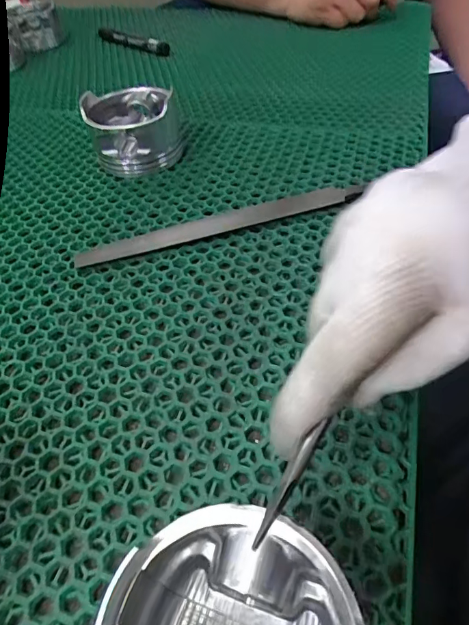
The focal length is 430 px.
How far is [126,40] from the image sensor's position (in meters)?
0.58

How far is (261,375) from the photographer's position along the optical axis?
0.776 feet

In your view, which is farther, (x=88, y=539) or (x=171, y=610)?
(x=88, y=539)

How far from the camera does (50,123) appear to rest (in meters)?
0.46

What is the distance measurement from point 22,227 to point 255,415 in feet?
0.80

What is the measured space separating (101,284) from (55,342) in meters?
0.05

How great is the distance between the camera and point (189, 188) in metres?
0.36

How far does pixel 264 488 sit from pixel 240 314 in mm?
105

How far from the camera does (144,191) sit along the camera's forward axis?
1.176 feet

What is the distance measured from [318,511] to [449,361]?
0.292 ft

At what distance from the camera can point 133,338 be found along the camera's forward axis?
0.854 feet

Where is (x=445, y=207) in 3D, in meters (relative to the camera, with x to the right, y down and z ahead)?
(0.075, -0.037, 0.153)

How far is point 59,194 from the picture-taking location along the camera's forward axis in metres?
0.36

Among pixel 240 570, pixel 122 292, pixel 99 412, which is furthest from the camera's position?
pixel 122 292

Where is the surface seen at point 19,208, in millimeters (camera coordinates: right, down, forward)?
(-179, -86, 358)

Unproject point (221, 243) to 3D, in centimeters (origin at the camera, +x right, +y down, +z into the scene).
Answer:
(-0.9, -5.0, 31.0)

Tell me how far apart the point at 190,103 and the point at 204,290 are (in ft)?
0.91

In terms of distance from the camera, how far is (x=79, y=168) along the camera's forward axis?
0.39 metres

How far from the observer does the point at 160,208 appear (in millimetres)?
341

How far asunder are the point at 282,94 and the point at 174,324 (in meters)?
0.32

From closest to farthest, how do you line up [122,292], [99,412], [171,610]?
1. [171,610]
2. [99,412]
3. [122,292]

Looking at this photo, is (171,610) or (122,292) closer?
(171,610)
